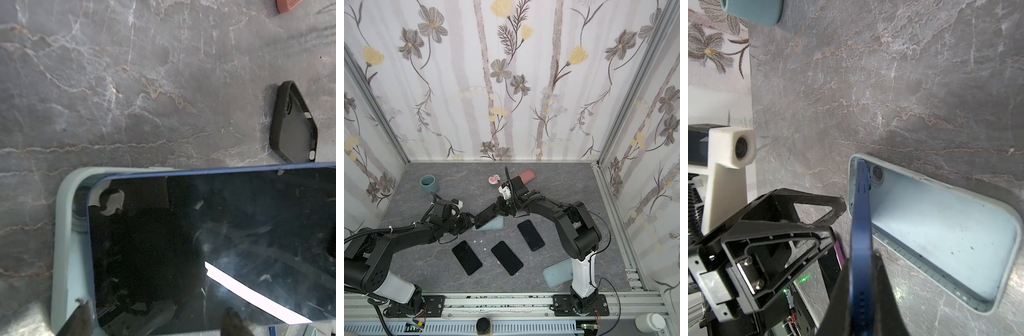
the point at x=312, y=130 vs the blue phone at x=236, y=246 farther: the point at x=312, y=130
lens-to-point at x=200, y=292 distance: 4.5 inches
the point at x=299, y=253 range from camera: 4.7 inches
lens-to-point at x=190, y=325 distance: 4.5 inches
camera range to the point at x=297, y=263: 4.8 inches
